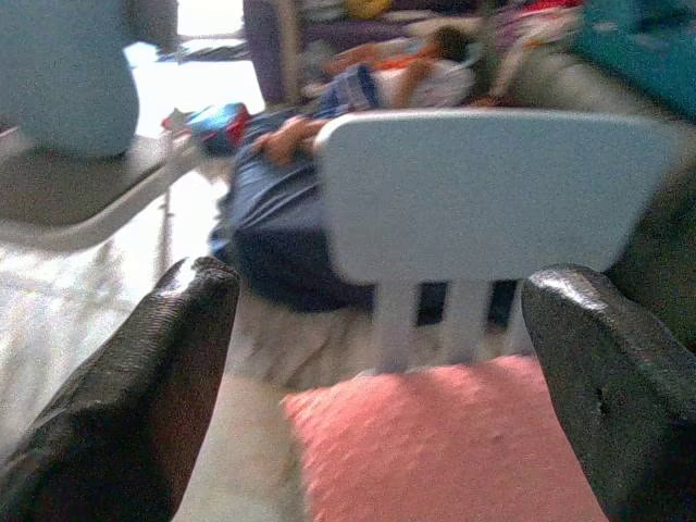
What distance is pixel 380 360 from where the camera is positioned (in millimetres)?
516

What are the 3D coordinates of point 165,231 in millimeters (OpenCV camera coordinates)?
(-309, -48, 730)

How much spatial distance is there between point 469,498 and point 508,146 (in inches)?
12.73

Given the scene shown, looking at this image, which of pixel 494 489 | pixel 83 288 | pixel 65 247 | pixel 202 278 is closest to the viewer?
pixel 202 278

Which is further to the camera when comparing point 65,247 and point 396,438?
point 65,247

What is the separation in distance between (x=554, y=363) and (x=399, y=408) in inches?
15.10

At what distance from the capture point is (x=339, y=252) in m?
0.45

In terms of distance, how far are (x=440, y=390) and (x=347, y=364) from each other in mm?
425

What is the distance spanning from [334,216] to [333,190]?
0.03 m

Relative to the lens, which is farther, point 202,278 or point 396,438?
point 396,438

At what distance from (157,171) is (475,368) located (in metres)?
0.58

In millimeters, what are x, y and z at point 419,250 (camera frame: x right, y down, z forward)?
(70, -10, 451)

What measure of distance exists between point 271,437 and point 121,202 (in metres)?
0.47

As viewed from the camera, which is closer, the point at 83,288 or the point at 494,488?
the point at 494,488

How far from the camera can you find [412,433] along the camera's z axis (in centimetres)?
42.9

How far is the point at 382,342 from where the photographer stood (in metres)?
0.51

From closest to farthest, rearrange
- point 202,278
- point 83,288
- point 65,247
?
1. point 202,278
2. point 65,247
3. point 83,288

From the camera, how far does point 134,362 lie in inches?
2.44

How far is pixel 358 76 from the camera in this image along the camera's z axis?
42.40 inches

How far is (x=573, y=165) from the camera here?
0.42m

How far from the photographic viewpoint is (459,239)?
17.72 inches

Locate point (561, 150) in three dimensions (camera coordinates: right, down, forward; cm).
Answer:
(20.1, -10.4, 41.7)

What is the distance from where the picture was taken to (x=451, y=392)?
470 millimetres
